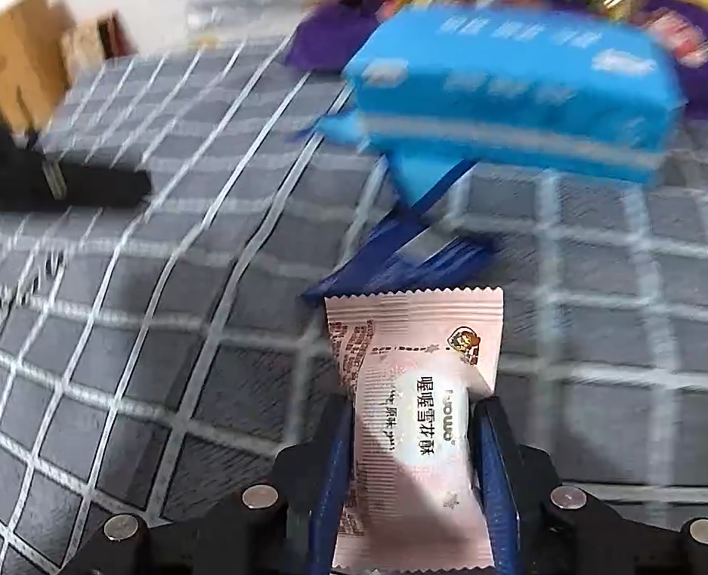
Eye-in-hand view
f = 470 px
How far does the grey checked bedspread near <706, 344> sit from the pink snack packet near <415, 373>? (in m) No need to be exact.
0.11 metres
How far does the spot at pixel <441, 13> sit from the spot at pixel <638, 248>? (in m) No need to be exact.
0.16 metres
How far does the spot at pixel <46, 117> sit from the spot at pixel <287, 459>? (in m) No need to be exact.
1.06 metres
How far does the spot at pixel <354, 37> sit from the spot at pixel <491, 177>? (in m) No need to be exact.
0.15 metres
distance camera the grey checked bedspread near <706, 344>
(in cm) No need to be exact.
14 centimetres
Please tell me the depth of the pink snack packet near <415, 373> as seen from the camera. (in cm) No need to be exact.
12 centimetres
